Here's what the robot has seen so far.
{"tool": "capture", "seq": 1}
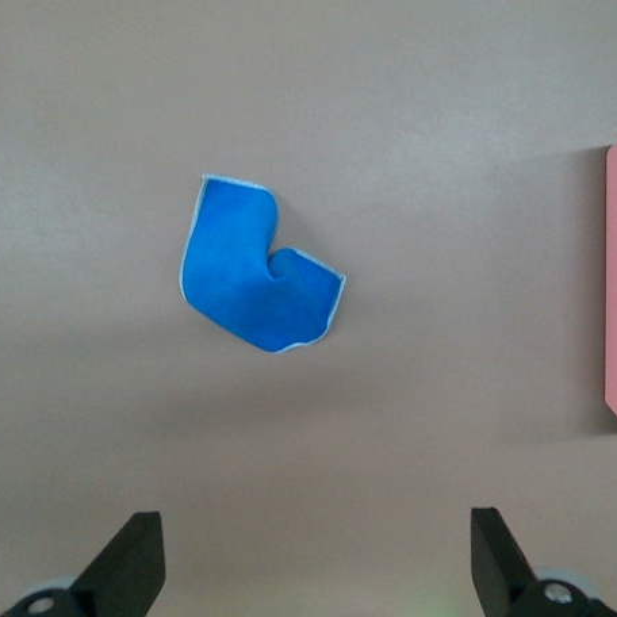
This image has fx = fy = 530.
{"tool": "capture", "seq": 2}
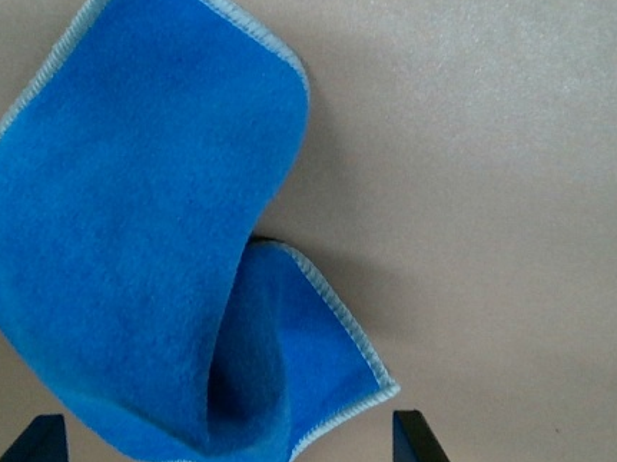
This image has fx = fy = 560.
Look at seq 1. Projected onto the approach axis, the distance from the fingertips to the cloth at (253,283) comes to 382 millimetres.
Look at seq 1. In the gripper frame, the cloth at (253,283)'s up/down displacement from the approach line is 60 millimetres up.
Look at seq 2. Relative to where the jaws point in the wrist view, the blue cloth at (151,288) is 41 millimetres up.
